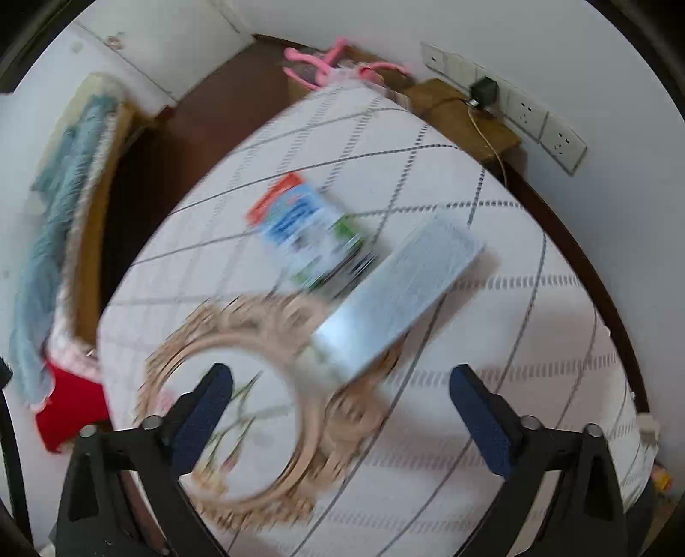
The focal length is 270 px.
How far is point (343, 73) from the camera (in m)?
0.533
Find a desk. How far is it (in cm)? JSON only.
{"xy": [549, 336], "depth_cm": 12.4}
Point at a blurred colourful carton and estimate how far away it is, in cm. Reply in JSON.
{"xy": [308, 240], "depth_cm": 15.5}
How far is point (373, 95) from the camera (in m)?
0.209
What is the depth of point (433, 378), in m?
0.146
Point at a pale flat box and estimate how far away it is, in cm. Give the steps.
Position in the image: (398, 296)
Opposite edges: (372, 273), (418, 318)
Size in the image = √((418 − 372)² + (318 − 273)²) = 64 px
Physical size ≈ 3.4 cm
Depth = focal length × physical size / size in the image = 270 × 3.4 / 64 = 14.3 cm
